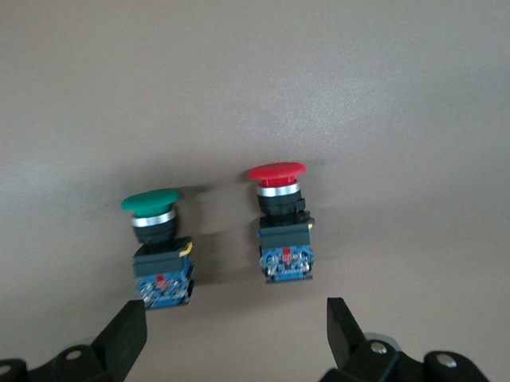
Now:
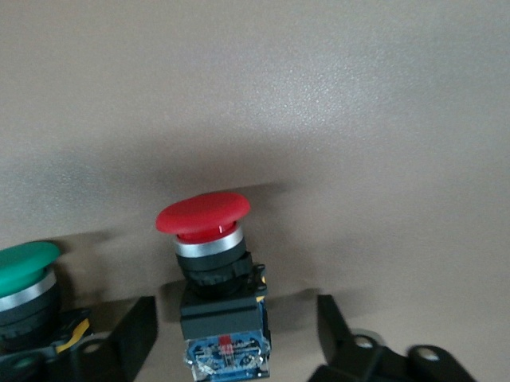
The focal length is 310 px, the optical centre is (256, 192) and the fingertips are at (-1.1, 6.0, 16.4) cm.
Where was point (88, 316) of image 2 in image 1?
[191, 240]
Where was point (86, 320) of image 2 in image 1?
[191, 242]
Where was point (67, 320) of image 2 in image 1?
[179, 241]
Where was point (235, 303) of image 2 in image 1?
[294, 227]
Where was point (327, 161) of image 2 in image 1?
[353, 146]
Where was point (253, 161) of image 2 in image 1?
[304, 144]
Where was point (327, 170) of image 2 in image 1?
[353, 152]
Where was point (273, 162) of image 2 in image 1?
[316, 145]
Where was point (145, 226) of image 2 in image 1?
[231, 184]
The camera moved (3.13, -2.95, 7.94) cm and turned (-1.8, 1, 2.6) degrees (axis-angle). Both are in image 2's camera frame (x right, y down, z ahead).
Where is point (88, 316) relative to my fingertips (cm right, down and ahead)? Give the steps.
In image 1: (191, 240)
Lens distortion: small
With the camera's turn undone = (191, 240) rotated by (1.8, -1, -2.6) degrees = (188, 233)
Disparity in x = 188 - 88 = 100 px
Pixels from centre = 188 - 256 = -68 px
Depth = (focal length * move right - pixels from centre * move ahead) / disparity = (310 * 3.13 - (-68) * 7.94) / 100 = (970.3 - (-539.92)) / 100 = 1510.22 / 100 = 15.1 cm
Right of the camera = (x - centre x) * depth / focal length = (88 - 256) * 15.1 / 310 = -8.2 cm
Down from the camera = (y - centre y) * depth / focal length = (316 - 192) * 15.1 / 310 = 6.0 cm
From the fingertips = (right, down, depth) - fingertips = (-8.2, 6.0, 15.1) - (-1.1, 6.0, 16.4) = (-7.1, 0.0, -1.3) cm
Would the fingertips close on that exact spot? no
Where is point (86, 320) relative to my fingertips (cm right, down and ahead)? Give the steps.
In image 1: (191, 242)
Lens distortion: small
With the camera's turn undone = (191, 242) rotated by (1.8, -1, -2.6) degrees = (188, 235)
Disparity in x = 188 - 86 = 102 px
Pixels from centre = 188 - 256 = -68 px
Depth = (focal length * move right - pixels from centre * move ahead) / disparity = (310 * 3.13 - (-68) * 7.94) / 102 = (970.3 - (-539.92)) / 102 = 1510.22 / 102 = 14.8 cm
Right of the camera ≈ -8.3 cm
Down from the camera ≈ 6.2 cm
From the fingertips = (right, down, depth) - fingertips = (-8.3, 6.2, 14.8) - (-1.1, 6.0, 16.4) = (-7.2, 0.2, -1.6) cm
Would the fingertips close on that exact spot? no
